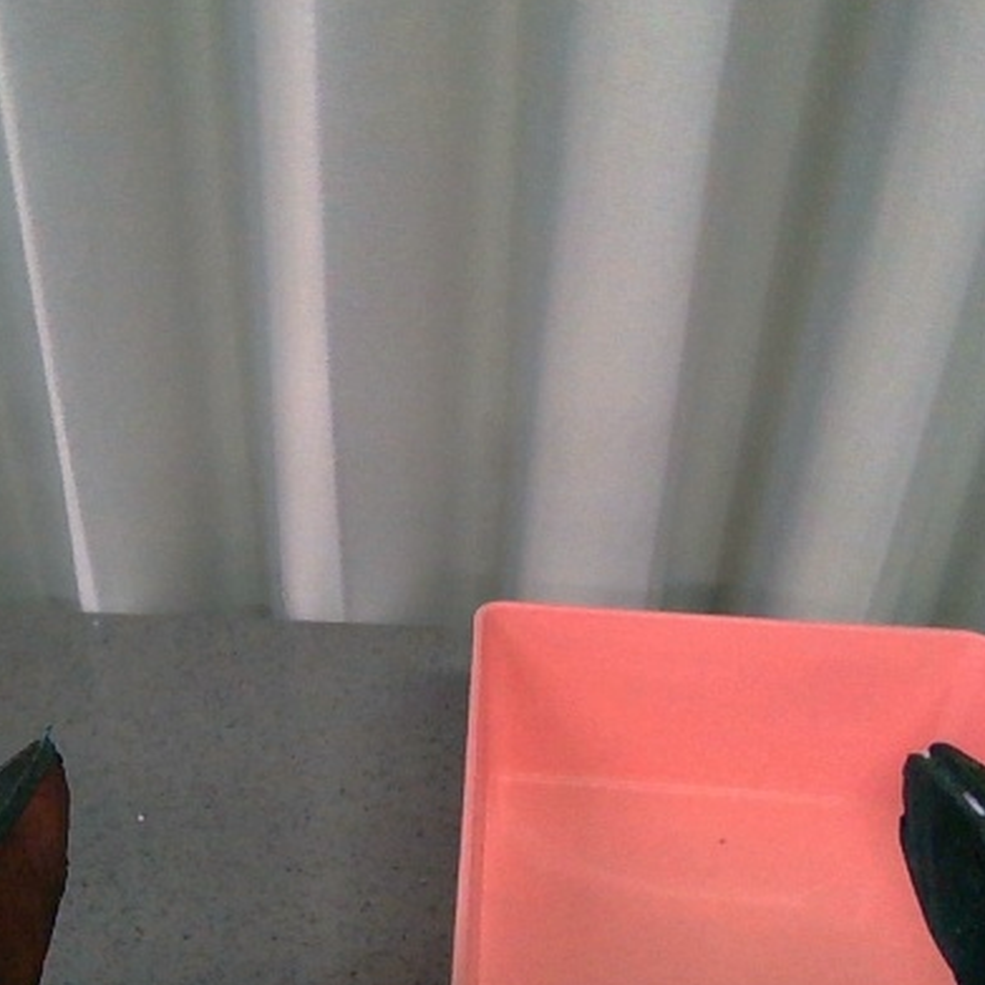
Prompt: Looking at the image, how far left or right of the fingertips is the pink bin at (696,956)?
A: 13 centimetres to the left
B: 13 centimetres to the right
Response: B

